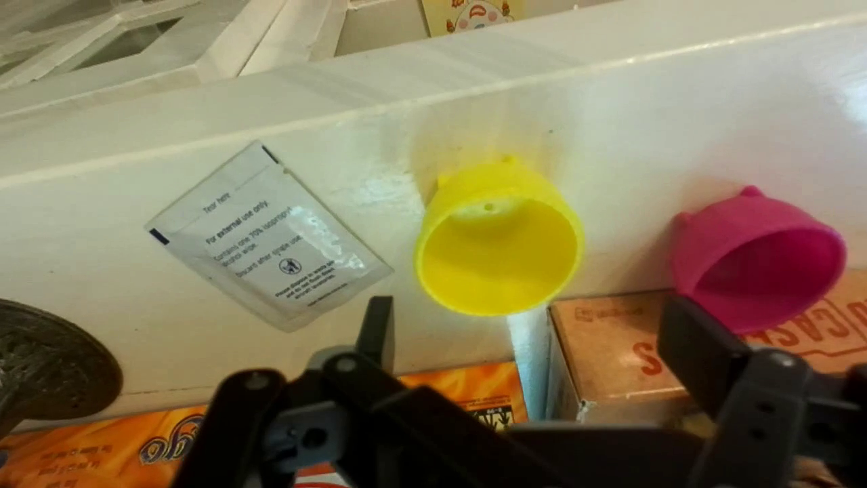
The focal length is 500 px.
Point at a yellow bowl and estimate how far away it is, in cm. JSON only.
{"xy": [497, 251], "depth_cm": 19.8}
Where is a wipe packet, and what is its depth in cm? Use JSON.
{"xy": [271, 236], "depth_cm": 19.7}
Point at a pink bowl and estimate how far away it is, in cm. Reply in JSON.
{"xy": [751, 257], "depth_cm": 21.1}
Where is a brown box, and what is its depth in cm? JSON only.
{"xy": [609, 339], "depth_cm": 21.6}
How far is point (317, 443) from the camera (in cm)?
11.5
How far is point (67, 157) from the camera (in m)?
0.180
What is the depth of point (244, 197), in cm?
18.4
